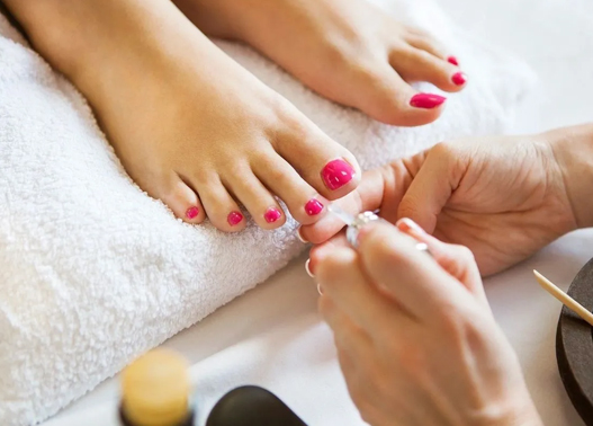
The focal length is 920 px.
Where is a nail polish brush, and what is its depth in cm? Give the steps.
Location: (360, 223)
Endpoints: (328, 209), (429, 251)
Apparent span = √((429 − 328)² + (251 − 209)²) = 109 px
Actual span ≈ 6.3 cm
Distance = focal length × actual span ÷ apparent span = 920 × 6.3 ÷ 109 = 53.2 cm
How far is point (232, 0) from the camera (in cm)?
73.3
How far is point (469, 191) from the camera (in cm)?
63.0
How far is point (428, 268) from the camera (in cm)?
45.5
